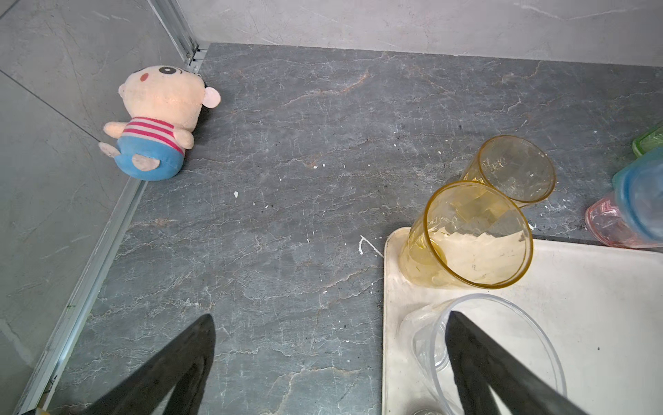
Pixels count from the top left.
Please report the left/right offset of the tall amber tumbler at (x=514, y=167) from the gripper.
Looks like 23 centimetres to the right.

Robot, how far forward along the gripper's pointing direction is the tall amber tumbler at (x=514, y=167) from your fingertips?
21 centimetres more.

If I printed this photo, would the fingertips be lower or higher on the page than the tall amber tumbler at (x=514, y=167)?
In the photo, the fingertips appear lower than the tall amber tumbler at (x=514, y=167).

